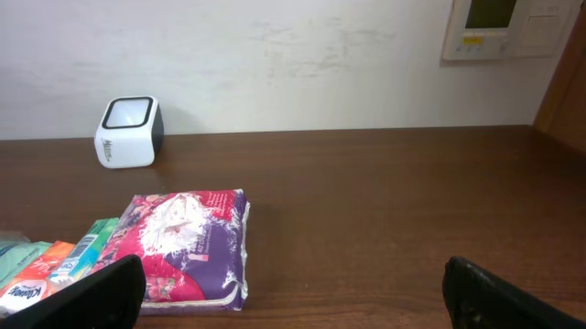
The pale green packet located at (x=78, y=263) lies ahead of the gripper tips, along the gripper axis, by 12.0 cm.
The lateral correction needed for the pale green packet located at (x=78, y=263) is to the left.
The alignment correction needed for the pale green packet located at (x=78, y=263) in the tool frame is 18.2 cm to the left and 11.2 cm down.
